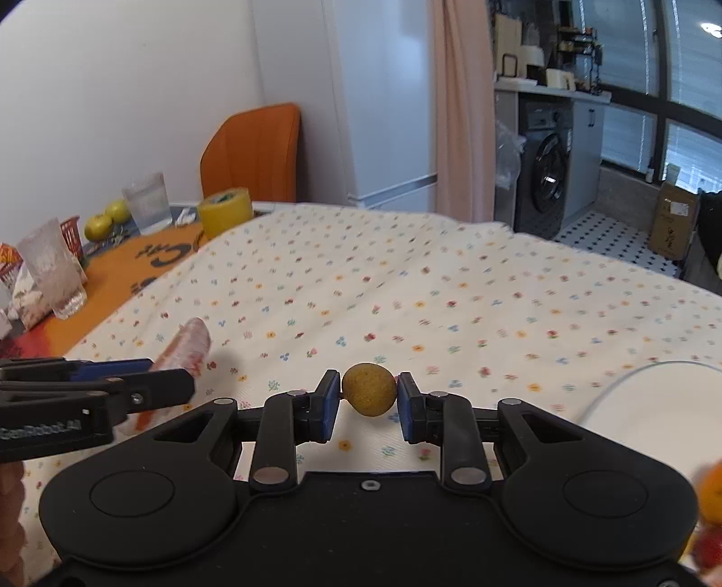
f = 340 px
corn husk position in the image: Corn husk not found
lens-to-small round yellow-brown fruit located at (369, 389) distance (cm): 13.5
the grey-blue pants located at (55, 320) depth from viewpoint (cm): Not in this picture
